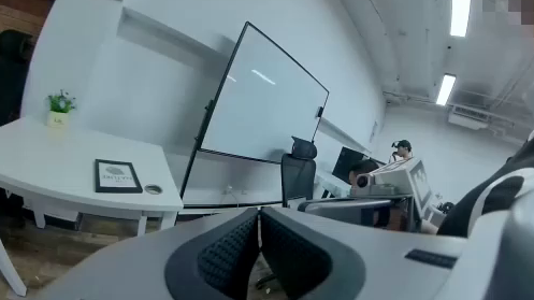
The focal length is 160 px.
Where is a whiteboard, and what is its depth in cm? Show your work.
Location: (269, 100)
Edge pixels: (249, 159), (287, 54)
Apparent span = √((287 - 249)² + (159 - 54)²) = 112 px
Actual span ≈ 89.6 cm
Depth = focal length · actual span / apparent span = 160 · 89.6 / 112 = 128.0 cm
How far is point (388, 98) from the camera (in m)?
3.91
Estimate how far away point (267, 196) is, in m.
1.93
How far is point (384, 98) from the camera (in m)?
3.84
